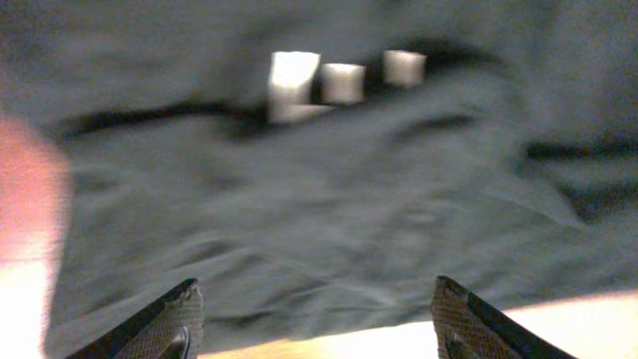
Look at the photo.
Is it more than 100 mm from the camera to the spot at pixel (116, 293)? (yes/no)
Yes

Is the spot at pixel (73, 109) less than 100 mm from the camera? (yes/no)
No

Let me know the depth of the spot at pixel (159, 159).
~187 mm

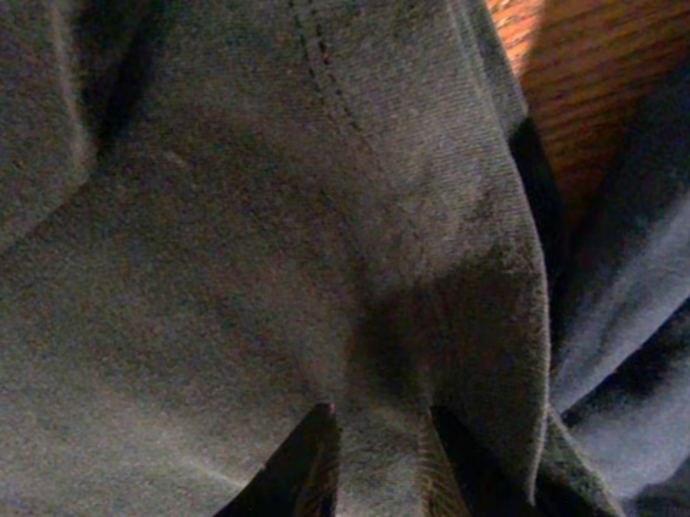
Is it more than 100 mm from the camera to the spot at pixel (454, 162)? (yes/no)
No

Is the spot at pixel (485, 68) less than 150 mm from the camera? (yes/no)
Yes

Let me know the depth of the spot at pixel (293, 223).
~102 mm

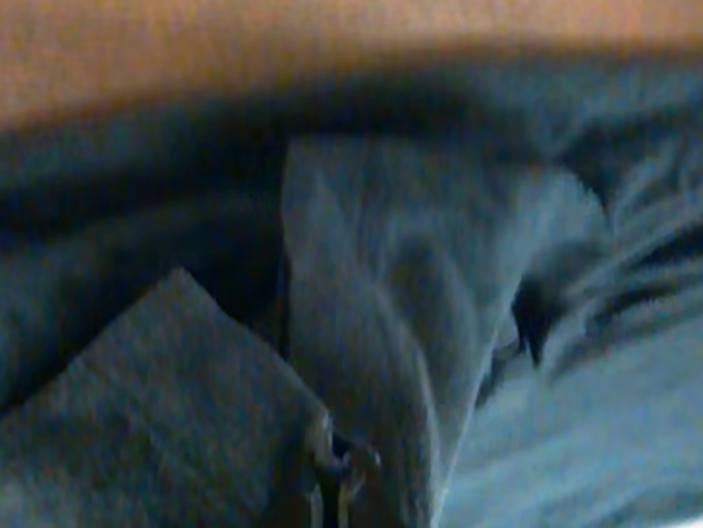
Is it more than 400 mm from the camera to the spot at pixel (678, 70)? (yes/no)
No

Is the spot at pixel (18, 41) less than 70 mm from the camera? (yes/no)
No

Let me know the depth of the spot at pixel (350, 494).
~77 mm

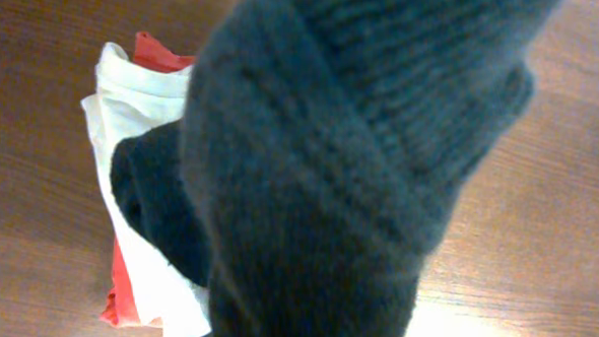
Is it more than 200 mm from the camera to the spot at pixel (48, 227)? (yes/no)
Yes

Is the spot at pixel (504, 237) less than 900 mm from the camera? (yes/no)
Yes

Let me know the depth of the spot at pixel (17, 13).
~302 mm

